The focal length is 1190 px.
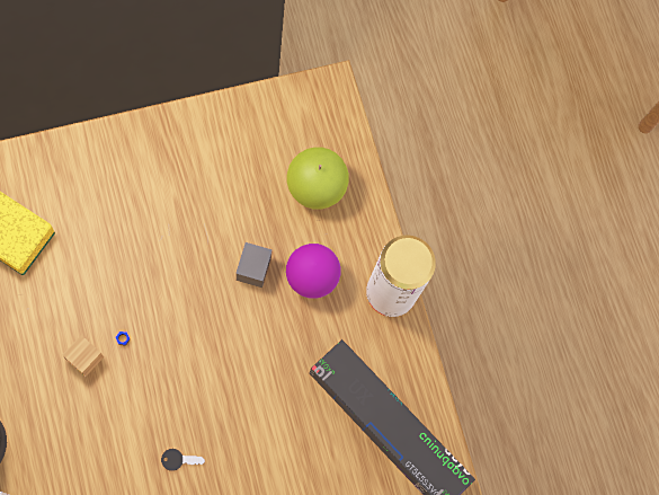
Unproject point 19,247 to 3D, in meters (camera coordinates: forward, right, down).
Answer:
(1.204, -0.315, 0.000)

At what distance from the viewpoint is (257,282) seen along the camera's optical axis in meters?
1.22

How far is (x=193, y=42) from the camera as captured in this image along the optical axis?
177.5 cm

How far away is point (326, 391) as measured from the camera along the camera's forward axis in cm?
121.6

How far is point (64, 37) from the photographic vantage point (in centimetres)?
164.8

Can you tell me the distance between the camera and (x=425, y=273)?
1.12 m

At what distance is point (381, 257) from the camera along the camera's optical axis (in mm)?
1123

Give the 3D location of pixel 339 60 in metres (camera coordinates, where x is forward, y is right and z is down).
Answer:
(2.288, 0.020, -0.361)

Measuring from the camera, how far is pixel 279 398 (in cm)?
121.2

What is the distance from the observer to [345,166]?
1.24m

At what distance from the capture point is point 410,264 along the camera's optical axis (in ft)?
3.68
